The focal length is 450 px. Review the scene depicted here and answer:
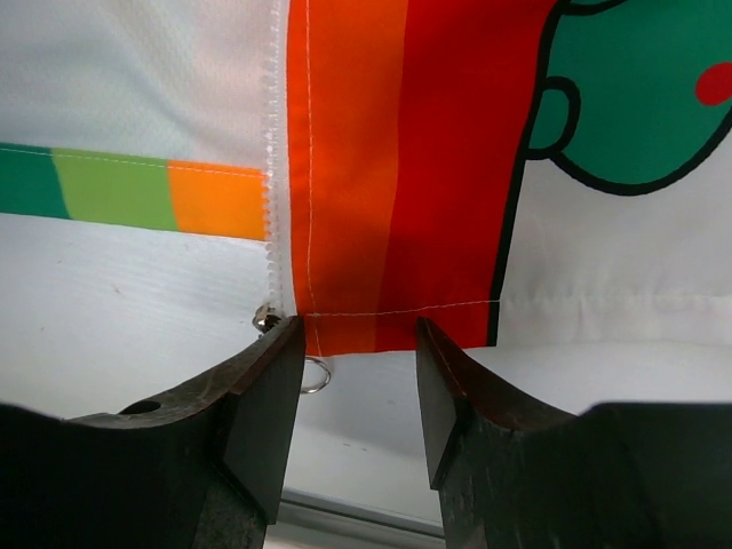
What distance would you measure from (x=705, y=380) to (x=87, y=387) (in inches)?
9.21

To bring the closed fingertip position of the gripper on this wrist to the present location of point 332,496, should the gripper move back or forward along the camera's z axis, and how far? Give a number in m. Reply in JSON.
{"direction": "forward", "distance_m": 0.048}

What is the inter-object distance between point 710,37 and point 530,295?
0.274 ft

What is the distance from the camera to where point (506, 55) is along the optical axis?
11.5 centimetres

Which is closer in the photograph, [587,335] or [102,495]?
[102,495]

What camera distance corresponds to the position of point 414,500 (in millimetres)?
197

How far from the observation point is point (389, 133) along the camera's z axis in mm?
124

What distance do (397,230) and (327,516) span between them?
0.145 metres

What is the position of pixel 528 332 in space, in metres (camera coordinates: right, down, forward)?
(0.053, 0.021, 0.156)

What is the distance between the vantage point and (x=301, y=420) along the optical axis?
17.7cm

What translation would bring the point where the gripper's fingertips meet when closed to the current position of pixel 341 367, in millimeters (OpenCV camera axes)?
(-7, 16, 16)

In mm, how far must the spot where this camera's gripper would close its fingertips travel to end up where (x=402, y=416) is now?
49

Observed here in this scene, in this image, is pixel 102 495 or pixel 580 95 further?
pixel 580 95

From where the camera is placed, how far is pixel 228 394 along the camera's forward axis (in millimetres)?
83

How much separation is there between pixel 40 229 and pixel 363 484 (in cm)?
15.5

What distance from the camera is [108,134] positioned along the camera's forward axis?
129 mm

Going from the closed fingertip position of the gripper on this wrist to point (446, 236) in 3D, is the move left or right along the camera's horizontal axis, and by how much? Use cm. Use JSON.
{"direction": "right", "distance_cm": 2.7}

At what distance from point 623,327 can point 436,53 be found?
0.111 m

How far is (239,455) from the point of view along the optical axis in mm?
80

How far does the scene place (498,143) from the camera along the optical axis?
12.6cm

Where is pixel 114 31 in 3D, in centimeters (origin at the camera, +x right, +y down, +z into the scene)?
(-6.9, -6.3, 11.7)

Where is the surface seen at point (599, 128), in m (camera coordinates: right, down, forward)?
(0.062, -0.040, 0.124)

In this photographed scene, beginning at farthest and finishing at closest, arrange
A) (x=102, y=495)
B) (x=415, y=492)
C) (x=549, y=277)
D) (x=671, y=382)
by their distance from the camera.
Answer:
(x=415, y=492) → (x=671, y=382) → (x=549, y=277) → (x=102, y=495)

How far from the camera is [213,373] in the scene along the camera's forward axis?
0.096 metres

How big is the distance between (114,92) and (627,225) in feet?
0.508

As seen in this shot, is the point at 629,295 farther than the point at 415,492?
No

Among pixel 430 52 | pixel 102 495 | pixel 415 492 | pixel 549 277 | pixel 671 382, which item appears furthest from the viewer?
pixel 415 492
